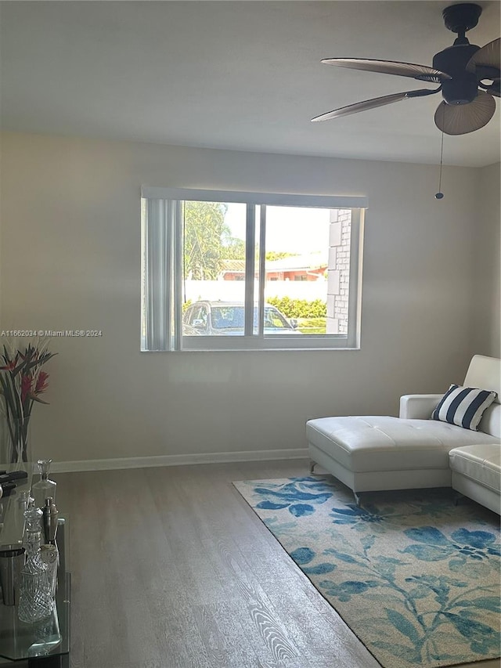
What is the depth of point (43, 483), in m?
3.006
